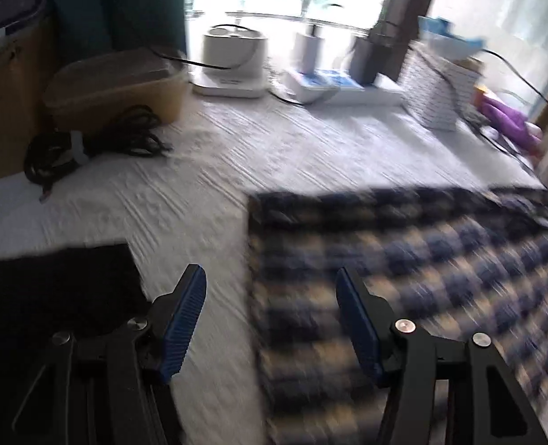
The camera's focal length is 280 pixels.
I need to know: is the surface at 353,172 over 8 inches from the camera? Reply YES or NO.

YES

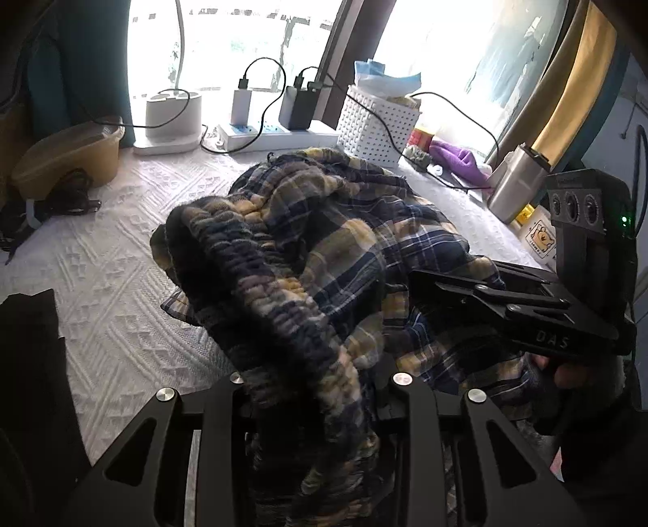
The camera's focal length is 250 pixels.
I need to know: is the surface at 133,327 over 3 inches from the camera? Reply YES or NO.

YES

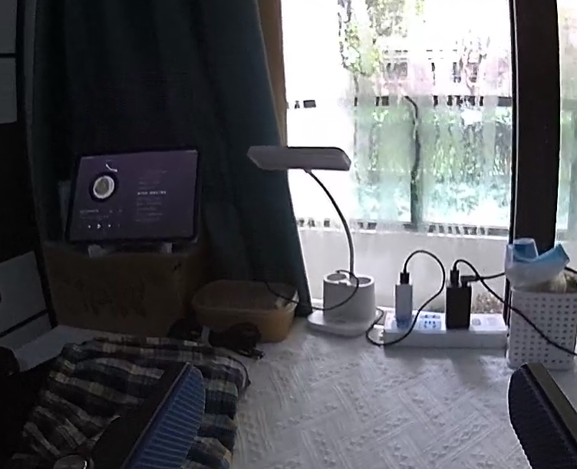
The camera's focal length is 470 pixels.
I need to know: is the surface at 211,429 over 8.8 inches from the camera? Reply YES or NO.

YES

